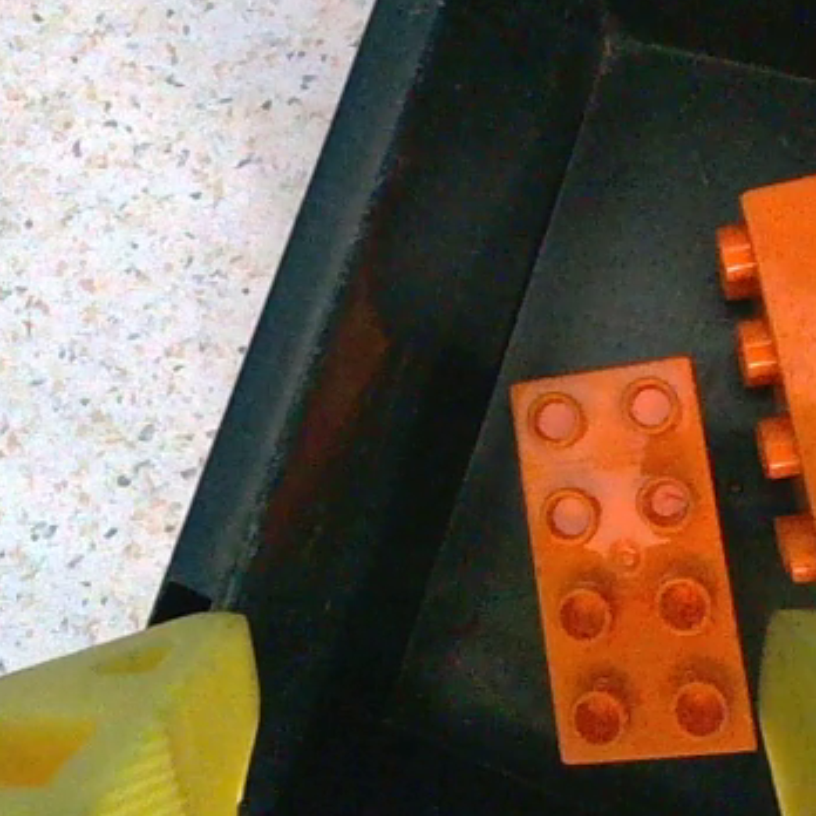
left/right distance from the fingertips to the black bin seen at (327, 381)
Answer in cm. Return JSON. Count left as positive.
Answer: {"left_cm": 2.2}
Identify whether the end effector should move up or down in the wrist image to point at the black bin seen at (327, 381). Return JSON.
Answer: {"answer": "up"}
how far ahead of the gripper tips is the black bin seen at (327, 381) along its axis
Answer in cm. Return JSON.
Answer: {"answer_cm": 2.9}
